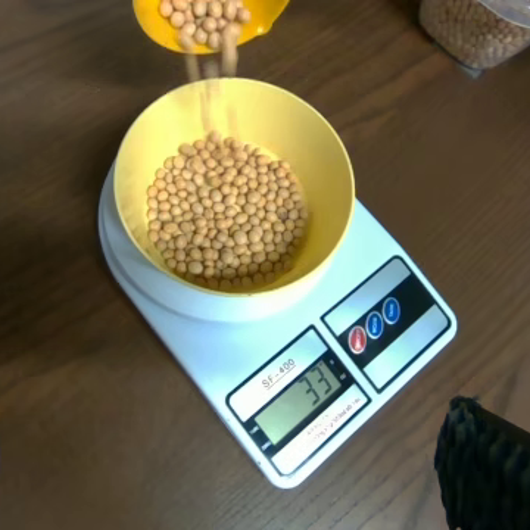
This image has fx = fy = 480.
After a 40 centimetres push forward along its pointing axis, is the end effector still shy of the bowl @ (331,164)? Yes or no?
No
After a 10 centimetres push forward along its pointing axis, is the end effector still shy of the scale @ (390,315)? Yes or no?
Yes
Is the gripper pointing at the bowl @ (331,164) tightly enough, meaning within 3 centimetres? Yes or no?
No
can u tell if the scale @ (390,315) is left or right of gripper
I'd say right.
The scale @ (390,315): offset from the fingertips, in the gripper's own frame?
Move 10.6 centimetres to the right, 8.3 centimetres down and 17.7 centimetres forward.
